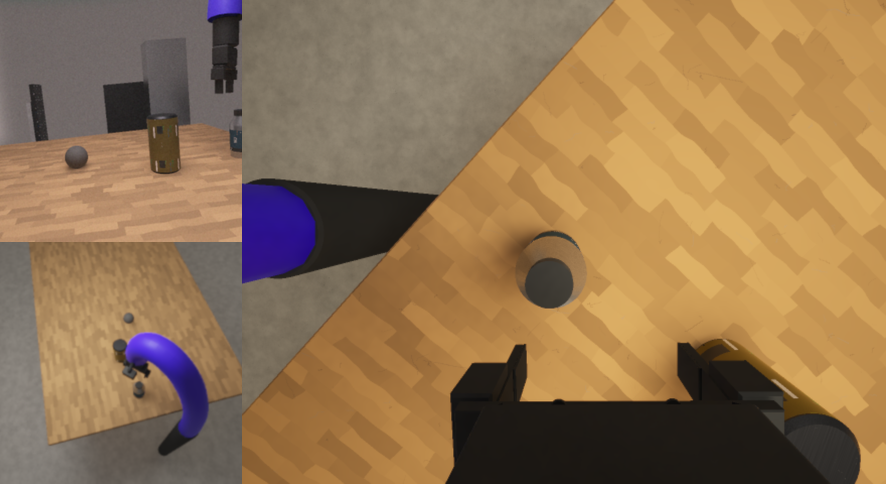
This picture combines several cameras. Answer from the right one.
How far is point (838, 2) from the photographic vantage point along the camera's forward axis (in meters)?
0.282

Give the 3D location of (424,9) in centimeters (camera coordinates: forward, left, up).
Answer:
(112.7, 49.7, 82.7)

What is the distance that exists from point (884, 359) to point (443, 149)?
1.248 meters

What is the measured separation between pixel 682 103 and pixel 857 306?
0.264 metres

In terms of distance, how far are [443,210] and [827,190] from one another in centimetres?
36.5

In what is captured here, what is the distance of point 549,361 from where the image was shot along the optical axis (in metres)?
0.316

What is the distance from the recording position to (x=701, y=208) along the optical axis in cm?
30.1

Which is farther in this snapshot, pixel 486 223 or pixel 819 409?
pixel 486 223

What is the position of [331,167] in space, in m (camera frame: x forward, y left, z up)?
(1.184, 0.869, 0.281)

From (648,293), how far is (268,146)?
1.518 metres

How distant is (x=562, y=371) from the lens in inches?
12.50

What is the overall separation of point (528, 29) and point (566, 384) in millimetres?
1227

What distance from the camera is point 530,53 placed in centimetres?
114.5

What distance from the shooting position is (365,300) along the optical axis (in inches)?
12.12

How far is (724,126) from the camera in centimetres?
29.3

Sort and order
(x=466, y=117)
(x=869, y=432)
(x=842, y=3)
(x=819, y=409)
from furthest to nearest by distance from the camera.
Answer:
(x=466, y=117) → (x=869, y=432) → (x=842, y=3) → (x=819, y=409)

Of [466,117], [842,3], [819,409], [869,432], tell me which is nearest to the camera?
[819,409]

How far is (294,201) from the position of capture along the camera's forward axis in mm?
267

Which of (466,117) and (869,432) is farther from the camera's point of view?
(466,117)

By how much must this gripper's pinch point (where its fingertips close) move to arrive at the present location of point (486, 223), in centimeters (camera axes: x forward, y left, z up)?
(14.5, 9.2, 7.6)

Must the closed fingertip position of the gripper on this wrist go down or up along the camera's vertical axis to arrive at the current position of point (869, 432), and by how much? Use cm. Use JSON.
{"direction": "down", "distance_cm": 14.0}

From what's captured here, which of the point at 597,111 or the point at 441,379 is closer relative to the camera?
the point at 597,111

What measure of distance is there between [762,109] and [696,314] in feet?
0.658

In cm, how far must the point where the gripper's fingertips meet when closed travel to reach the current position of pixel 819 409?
16.2

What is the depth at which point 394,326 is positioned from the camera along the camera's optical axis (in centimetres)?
31.1

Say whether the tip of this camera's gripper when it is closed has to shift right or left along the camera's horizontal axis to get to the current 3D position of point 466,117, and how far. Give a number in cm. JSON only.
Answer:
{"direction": "left", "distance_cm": 37.7}

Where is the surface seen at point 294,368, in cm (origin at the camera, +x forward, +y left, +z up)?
(31.5, 26.9, -12.6)
